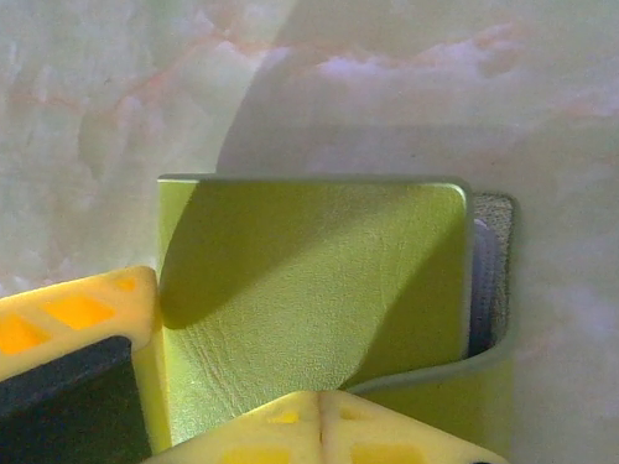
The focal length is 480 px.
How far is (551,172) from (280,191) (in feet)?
0.169

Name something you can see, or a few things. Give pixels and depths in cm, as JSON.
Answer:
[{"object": "card holder", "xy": [308, 288], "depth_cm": 9.6}]

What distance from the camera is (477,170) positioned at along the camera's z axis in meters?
0.095

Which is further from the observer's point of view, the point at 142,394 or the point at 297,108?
the point at 297,108

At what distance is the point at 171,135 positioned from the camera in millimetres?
130

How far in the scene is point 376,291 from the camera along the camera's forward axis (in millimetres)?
91

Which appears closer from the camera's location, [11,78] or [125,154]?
[125,154]

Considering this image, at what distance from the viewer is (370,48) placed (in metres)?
0.103

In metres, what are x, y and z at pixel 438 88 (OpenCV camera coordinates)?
(0.026, -0.029, 0.097)

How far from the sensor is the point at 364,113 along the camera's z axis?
0.105 m

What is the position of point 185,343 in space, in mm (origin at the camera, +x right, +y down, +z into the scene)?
(-28, 25, 110)

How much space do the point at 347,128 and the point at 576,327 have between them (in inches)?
2.38

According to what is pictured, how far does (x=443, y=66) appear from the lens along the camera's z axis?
0.316 feet

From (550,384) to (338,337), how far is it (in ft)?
0.134

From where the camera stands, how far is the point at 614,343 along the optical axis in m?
0.085

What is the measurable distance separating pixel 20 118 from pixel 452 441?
0.536 feet

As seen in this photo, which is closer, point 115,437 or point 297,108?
point 115,437

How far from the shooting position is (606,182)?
85 millimetres
